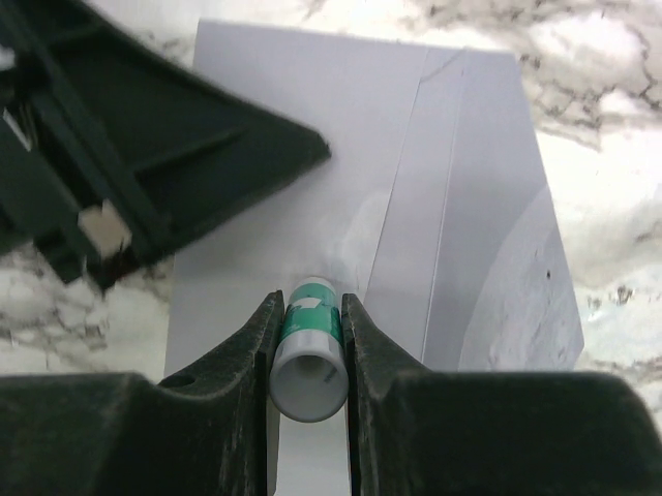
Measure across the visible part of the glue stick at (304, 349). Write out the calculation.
Actual size ≈ 1.7 cm
Edge pixels: (276, 349), (341, 349)
Apparent size = 341 − 276 = 65 px
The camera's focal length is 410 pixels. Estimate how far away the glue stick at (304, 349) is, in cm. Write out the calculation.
Distance = focal length × actual size / apparent size = 410 × 1.7 / 65 = 10.7 cm
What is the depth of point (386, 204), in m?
0.17
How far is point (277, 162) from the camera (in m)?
0.14
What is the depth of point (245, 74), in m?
0.17
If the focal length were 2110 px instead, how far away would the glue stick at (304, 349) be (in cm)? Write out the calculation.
Distance = focal length × actual size / apparent size = 2110 × 1.7 / 65 = 55.2 cm
